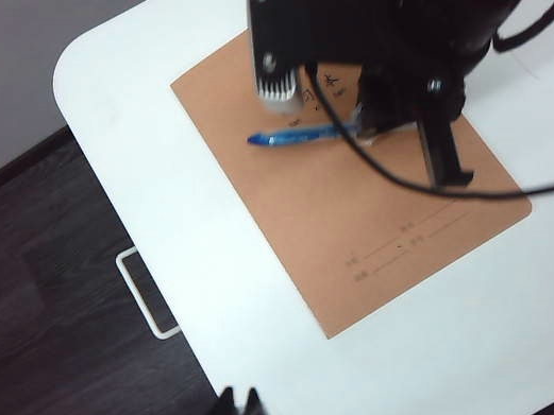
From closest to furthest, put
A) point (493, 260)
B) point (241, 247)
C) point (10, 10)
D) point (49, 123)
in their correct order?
point (493, 260), point (241, 247), point (10, 10), point (49, 123)

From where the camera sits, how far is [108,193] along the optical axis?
1.394 feet

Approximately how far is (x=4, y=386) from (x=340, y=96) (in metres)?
1.205

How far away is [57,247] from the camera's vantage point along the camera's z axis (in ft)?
3.998

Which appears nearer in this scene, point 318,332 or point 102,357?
point 318,332

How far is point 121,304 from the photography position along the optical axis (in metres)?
1.163

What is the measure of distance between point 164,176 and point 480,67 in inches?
10.62

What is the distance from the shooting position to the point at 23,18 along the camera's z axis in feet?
2.753

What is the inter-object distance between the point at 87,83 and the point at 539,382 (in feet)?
1.446

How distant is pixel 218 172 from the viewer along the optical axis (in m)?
0.407

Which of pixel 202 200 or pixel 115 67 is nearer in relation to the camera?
pixel 202 200

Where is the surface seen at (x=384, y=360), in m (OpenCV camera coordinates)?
(0.080, 0.114, 0.357)

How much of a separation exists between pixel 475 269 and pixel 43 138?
1.120m

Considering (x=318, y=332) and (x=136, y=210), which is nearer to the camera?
(x=318, y=332)

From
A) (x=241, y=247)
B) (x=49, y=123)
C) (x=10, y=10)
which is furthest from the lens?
(x=49, y=123)

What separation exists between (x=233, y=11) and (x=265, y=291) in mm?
243

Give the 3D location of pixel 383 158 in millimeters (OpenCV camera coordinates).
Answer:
(83, -38, 377)

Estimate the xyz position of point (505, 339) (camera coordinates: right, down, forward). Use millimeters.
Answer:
(164, 95, 344)

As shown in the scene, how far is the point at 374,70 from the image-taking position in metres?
0.263

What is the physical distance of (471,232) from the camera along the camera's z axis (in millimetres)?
356

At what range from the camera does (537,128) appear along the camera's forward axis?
357mm

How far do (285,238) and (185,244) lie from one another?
0.280ft

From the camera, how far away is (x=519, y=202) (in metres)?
0.353
